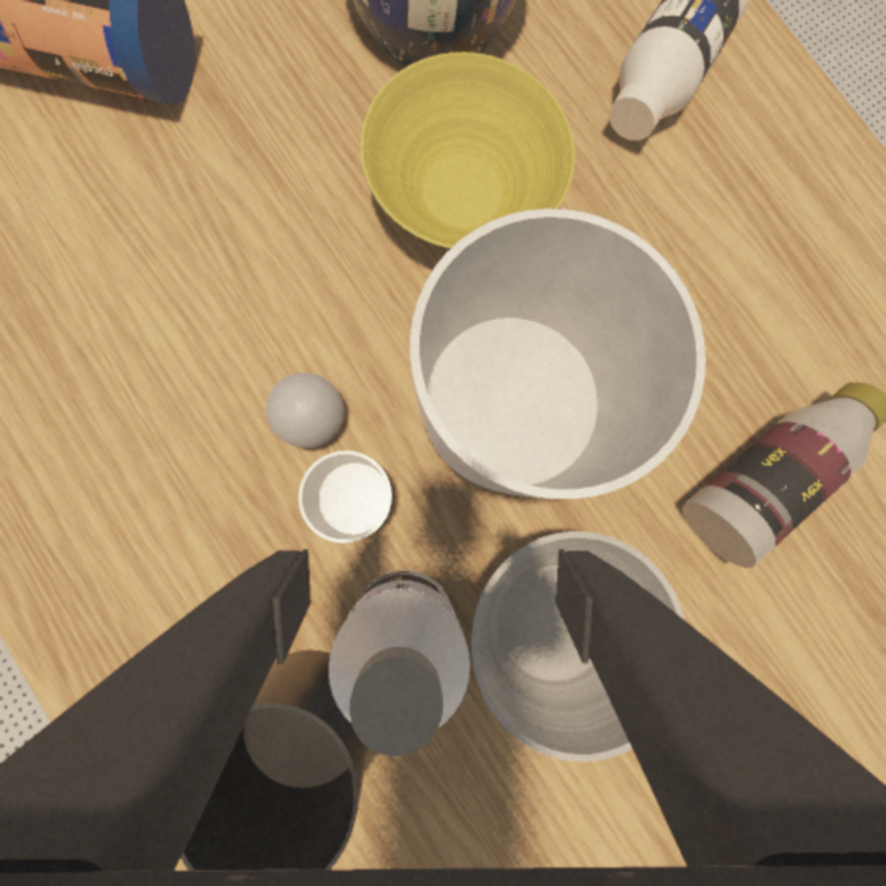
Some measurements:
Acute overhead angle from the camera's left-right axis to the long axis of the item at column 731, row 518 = 39°
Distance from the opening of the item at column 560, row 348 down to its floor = 10.2 cm
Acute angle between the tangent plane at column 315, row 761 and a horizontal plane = 0°
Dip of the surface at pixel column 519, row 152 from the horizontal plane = 47°
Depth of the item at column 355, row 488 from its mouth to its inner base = 4.2 cm
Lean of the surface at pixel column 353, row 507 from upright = 90°
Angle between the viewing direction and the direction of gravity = 8°
